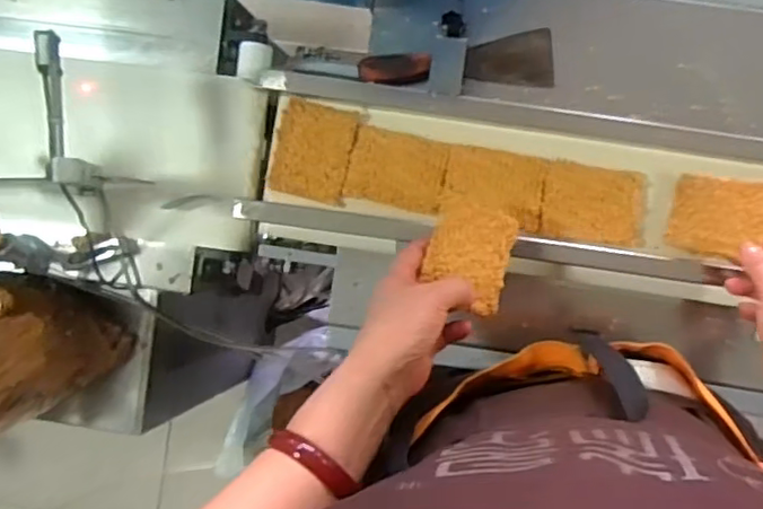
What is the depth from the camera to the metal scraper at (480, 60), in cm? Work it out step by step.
Opposite edges: (358, 60), (554, 60)
Real size across the line of sight ~ 18.2 cm
Size in the image = 554 - 358 = 196 px
Focal length ~ 670 px
Depth = focal length * real size / size in the image = 670 * 18.2 / 196 = 62.2 cm
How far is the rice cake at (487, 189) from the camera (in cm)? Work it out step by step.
Opposite edges: (444, 177), (542, 197)
Real size across the line of sight ~ 9.2 cm
Size in the image = sqrt((542 - 444)**2 + (197 - 177)**2) = 100 px
Depth = focal length * real size / size in the image = 670 * 9.2 / 100 = 61.6 cm
